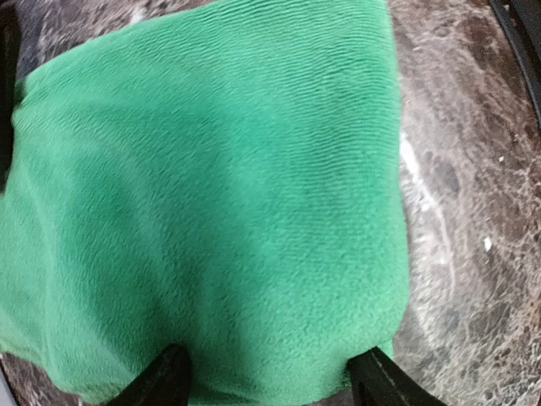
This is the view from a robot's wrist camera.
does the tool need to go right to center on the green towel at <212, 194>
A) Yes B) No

B

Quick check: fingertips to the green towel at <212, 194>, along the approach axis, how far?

2.0 cm

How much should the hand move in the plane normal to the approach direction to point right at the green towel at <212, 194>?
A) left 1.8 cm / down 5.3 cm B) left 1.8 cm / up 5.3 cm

B

